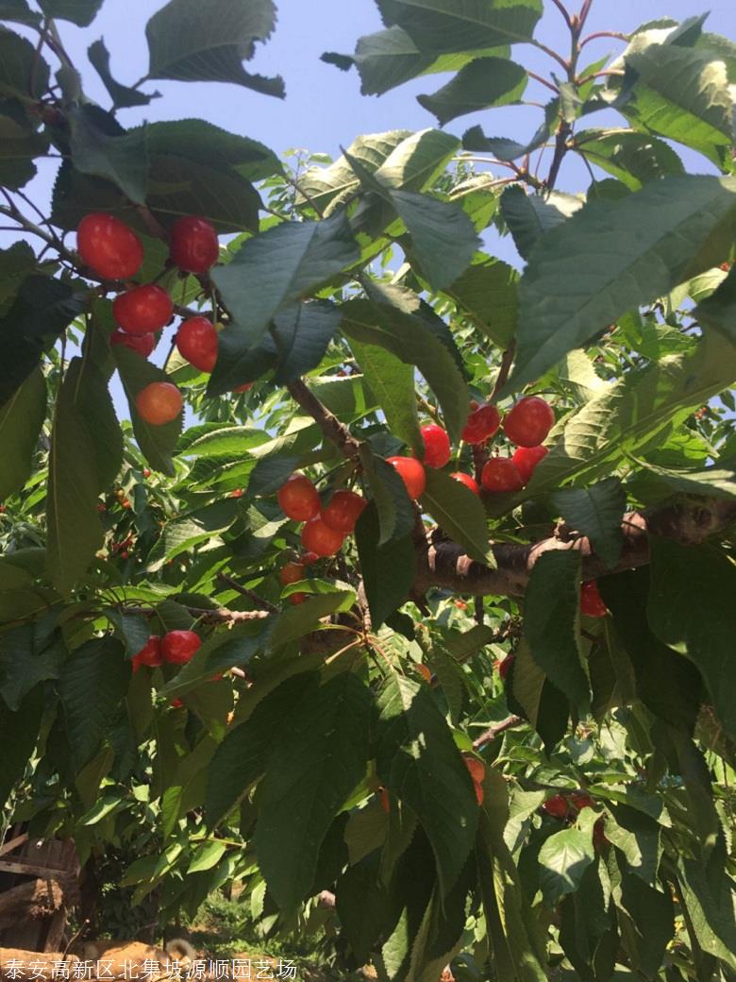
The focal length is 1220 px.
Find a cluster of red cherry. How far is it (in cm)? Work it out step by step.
Pixel: (153, 298)
Endpoints: (114, 216), (180, 411)
Apparent span = sqrt((180 - 114)**2 + (411 - 216)**2) = 206 px
Real span ~ 6.7 cm
Depth = focal length * real span / apparent span = 1220 * 6.7 / 206 = 39.7 cm
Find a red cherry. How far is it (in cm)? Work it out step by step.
Pixel: (108, 246)
Endpoints: (82, 218), (136, 273)
Apparent span = sqrt((136 - 82)**2 + (273 - 218)**2) = 77 px
Real span ~ 2.4 cm
Depth = focal length * real span / apparent span = 1220 * 2.4 / 77 = 38.0 cm
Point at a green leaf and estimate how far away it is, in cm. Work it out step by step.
Pixel: (309, 782)
Endpoints: (276, 902), (344, 673)
Apparent span = sqrt((344 - 276)**2 + (902 - 673)**2) = 239 px
Real span ~ 8.5 cm
Depth = focal length * real span / apparent span = 1220 * 8.5 / 239 = 43.4 cm
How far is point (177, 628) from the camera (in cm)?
56.2
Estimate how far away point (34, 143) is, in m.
0.379
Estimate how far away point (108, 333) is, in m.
0.446
